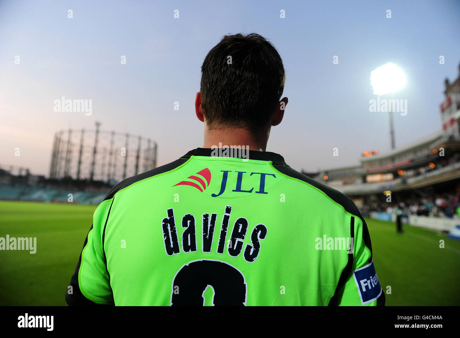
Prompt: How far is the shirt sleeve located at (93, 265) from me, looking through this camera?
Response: Depth: 60.6 cm.

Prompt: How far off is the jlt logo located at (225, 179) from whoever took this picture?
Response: 59.3 cm, roughly.

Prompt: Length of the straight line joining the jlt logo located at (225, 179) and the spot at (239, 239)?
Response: I'd say 11.1 cm.

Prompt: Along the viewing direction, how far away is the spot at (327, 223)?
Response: About 57.9 cm from the camera.

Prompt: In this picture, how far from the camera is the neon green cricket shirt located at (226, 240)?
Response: About 56.9 cm.

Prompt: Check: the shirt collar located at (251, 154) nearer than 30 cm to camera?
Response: No.

